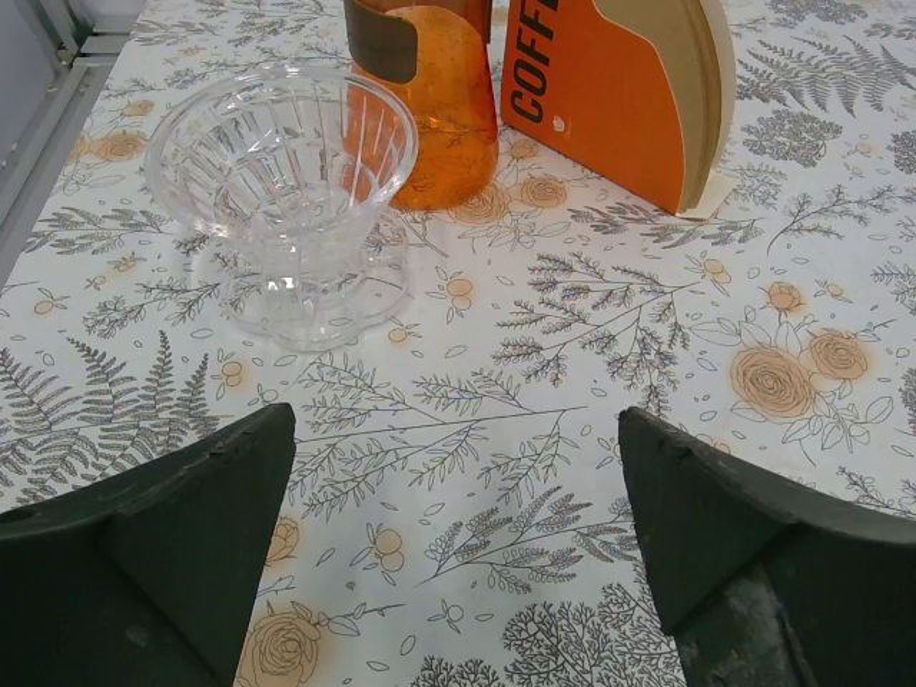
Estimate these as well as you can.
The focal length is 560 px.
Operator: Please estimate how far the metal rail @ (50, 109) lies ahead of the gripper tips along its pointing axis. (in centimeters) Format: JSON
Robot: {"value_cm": 29.4}
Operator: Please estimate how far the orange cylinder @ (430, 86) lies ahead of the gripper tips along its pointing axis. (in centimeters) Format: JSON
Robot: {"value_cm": 18.2}
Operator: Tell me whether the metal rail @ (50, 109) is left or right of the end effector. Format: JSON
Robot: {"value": "left"}
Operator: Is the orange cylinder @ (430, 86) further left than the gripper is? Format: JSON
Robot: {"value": true}
